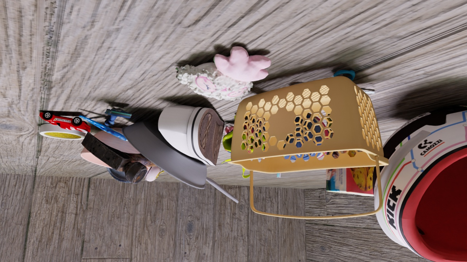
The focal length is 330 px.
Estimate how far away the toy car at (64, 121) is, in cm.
64.2
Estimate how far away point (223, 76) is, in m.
0.38
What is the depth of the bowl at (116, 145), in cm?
76.8
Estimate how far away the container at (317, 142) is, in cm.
44.6
